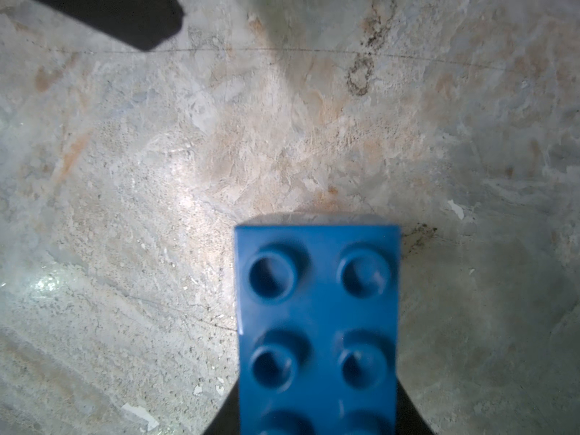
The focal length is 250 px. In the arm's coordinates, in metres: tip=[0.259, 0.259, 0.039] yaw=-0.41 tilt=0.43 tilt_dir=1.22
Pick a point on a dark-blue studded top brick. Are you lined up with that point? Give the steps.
Dark-blue studded top brick: pixel (322, 375)
Spot straight below the gripper: (315, 314)
Error right in the picture: about 0.003 m
Error up in the picture: about 0.018 m (as if seen from straight overhead; perspective puts the point's pixel below the landing spot)
Picture right, in the arm's axes = (cos(yaw), sin(yaw)) = (cos(-0.41), sin(-0.41)) = (0.917, -0.399)
Picture up, in the arm's axes = (-sin(yaw), cos(yaw)) = (0.399, 0.917)
Move = error right * picture right + error up * picture up = 0.003 * (0.917, -0.399) + 0.018 * (0.399, 0.917) = (0.010, 0.015) m
New position = tip + move = (0.259, 0.259) + (0.010, 0.015) = (0.269, 0.274) m
Distance to move = sqrt(0.010^2 + 0.015^2) = 0.018 m
Lined up (within 0.02 m)? 0.018 < 0.02, so yes
